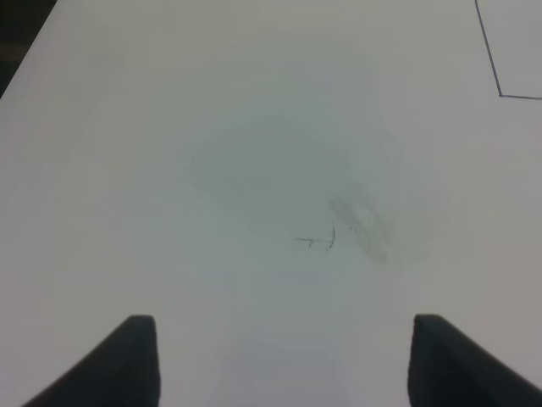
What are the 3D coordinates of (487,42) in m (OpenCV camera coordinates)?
(0.226, -0.164, 0.542)

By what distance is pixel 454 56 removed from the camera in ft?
1.733

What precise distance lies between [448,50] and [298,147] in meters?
0.207

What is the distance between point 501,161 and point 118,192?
327mm

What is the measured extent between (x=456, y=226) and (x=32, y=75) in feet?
1.331

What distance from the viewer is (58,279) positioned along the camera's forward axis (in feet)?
1.231

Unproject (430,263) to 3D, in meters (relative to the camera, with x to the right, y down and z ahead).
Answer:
(0.122, 0.047, 0.392)

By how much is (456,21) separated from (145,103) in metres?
0.342

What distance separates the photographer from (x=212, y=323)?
0.360 m

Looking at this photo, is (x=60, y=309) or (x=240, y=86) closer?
(x=60, y=309)

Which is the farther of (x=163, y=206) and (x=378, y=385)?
(x=163, y=206)

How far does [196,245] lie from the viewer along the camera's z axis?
0.394 meters

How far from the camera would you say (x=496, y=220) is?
0.416 m

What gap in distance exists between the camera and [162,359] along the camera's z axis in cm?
34.3

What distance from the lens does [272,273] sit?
38.3 cm

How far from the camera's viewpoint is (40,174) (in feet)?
1.402

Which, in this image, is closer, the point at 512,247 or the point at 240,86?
the point at 512,247

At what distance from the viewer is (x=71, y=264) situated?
38.2 cm

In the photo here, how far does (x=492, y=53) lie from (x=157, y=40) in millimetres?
342

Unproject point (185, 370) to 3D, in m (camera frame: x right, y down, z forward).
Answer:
(-0.055, 0.111, 0.341)

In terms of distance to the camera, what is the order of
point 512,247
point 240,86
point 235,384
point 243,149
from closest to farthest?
1. point 235,384
2. point 512,247
3. point 243,149
4. point 240,86

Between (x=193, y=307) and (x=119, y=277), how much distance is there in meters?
0.060

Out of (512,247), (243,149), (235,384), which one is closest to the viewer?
(235,384)
